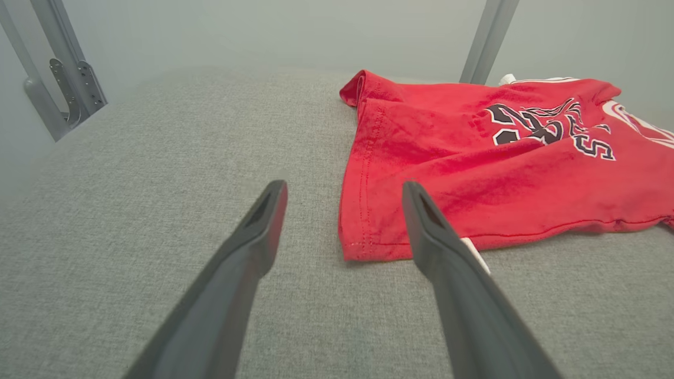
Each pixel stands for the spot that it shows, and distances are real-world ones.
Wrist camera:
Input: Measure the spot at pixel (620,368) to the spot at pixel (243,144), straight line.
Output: About 300 mm, straight-line.
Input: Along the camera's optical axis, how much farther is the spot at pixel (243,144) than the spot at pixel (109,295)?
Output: Close to 99 mm.
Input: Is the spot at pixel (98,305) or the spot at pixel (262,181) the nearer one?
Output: The spot at pixel (98,305), by the look of it.
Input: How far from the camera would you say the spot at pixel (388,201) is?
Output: 197 mm or so.
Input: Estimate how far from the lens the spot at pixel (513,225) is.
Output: 199 mm from the camera.
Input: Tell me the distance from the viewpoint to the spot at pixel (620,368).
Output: I'd estimate 153 mm.
